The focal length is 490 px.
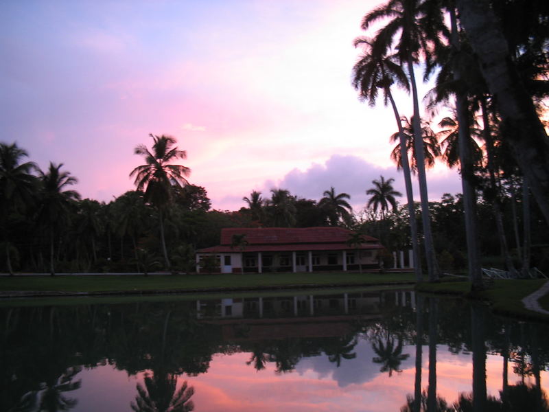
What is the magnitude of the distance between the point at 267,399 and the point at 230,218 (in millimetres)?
56698

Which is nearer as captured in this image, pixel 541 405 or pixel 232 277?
pixel 541 405

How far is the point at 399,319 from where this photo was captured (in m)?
13.3

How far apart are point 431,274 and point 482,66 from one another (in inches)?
738

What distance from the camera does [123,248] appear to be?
205 feet

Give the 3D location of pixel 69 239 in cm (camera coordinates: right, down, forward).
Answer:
(-2365, 384, 5616)

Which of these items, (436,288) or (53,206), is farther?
(53,206)

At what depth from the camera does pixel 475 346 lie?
9.05 m

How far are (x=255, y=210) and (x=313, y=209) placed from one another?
8.69m

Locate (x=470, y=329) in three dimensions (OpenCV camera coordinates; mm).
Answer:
(4462, 2805, 11078)

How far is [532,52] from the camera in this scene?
12164 mm

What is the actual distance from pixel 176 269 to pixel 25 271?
2447 centimetres

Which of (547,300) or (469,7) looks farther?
(547,300)

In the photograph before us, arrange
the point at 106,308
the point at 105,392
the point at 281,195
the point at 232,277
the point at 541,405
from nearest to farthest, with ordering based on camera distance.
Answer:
the point at 541,405
the point at 105,392
the point at 106,308
the point at 232,277
the point at 281,195

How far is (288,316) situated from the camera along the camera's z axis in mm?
14938

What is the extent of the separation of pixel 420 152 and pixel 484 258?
31.2 meters

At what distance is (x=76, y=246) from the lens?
56.6 metres

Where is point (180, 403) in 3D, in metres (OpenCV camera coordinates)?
(-1.17, 2.45, 6.05)

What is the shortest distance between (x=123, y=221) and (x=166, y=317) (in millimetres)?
38869

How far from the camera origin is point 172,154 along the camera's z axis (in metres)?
43.2

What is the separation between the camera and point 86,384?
706 centimetres

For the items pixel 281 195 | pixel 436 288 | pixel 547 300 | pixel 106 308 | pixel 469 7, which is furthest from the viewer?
pixel 281 195

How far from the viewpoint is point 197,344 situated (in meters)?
10.3
